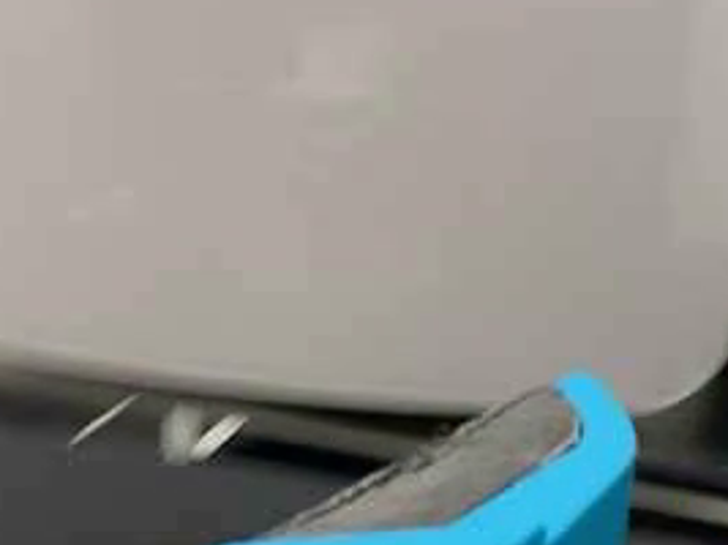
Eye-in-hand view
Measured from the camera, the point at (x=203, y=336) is 39.7 centimetres away.
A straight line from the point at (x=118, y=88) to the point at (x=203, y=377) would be 9.6 centimetres long.
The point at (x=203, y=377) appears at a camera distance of 40.1 centimetres.
